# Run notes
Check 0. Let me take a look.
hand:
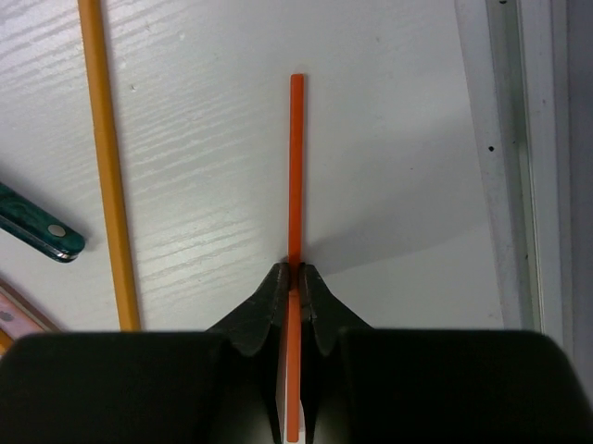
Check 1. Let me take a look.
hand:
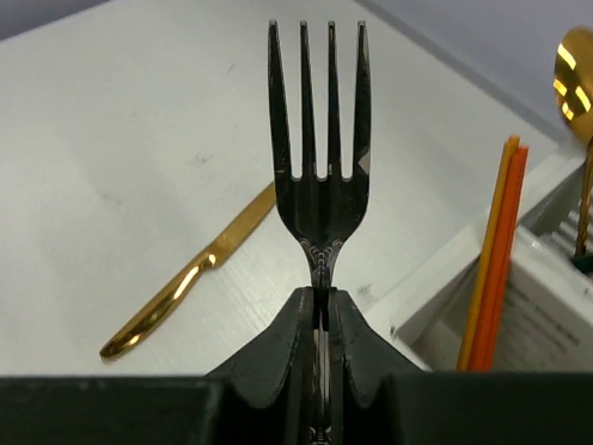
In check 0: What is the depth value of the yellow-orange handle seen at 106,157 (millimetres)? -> 127
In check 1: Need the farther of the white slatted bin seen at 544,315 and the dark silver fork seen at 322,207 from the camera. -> white slatted bin
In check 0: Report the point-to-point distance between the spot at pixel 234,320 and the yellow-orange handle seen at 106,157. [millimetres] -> 81
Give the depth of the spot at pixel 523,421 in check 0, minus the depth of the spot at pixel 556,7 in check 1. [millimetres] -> -391
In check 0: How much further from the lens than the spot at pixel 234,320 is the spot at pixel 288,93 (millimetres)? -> 31
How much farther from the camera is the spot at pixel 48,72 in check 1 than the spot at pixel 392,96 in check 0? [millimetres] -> 390
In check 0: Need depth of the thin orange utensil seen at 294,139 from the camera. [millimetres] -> 123
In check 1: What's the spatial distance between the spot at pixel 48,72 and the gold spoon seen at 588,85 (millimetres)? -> 498
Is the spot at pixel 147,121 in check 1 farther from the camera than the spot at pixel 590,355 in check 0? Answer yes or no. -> Yes.
